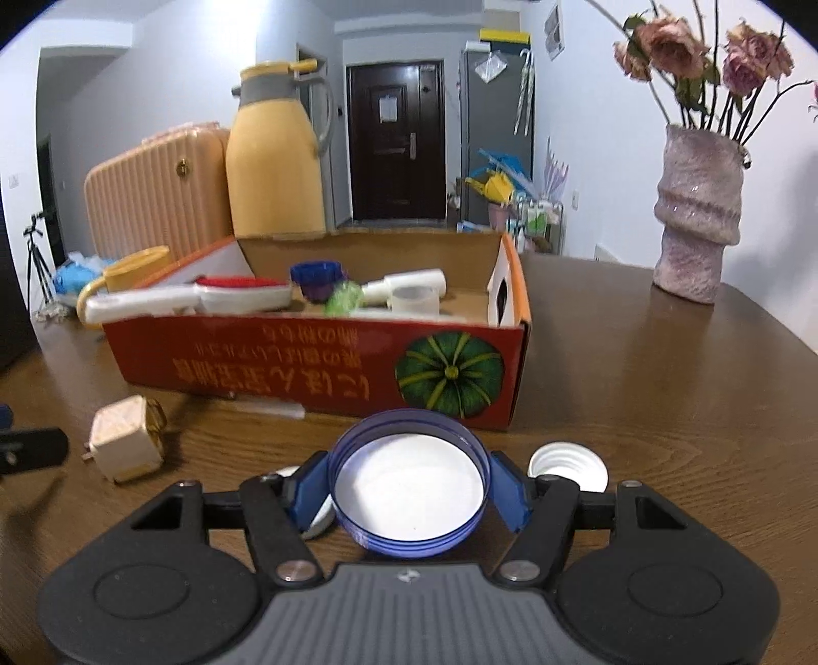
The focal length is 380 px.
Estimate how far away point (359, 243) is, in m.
0.400
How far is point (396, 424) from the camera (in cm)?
15.6
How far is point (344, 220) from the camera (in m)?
4.220
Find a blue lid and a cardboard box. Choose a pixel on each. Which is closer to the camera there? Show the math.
Blue lid: pixel (311, 273), depth ~ 36.8 cm
Cardboard box: pixel (333, 366), depth ~ 21.3 cm
Compare the depths: 21.3 < 36.8
Closer: cardboard box
